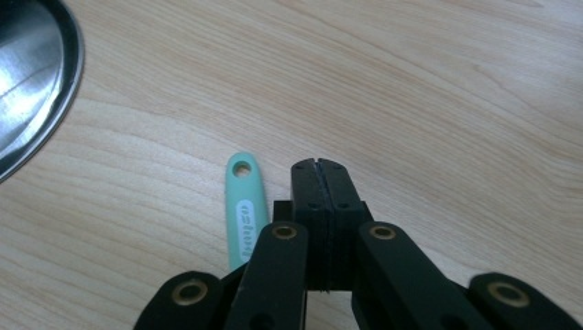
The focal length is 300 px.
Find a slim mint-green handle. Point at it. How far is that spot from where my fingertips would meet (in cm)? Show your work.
Where the fingertips would meet: pixel (314, 182), depth ≈ 11.2 cm
Slim mint-green handle: pixel (248, 222), depth ≈ 12.1 cm
Forward = object depth - fingertip depth = 12.1 - 11.2 = 0.9 cm
Right of the fingertips ≈ -2.6 cm
Down from the fingertips ≈ 1.7 cm
Distance = √(forward² + right² + down²) = √(0.9² + (-2.6)² + 1.7²) = 3.2 cm
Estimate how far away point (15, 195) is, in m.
0.130
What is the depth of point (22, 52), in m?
0.153
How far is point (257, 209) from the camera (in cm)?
12.4
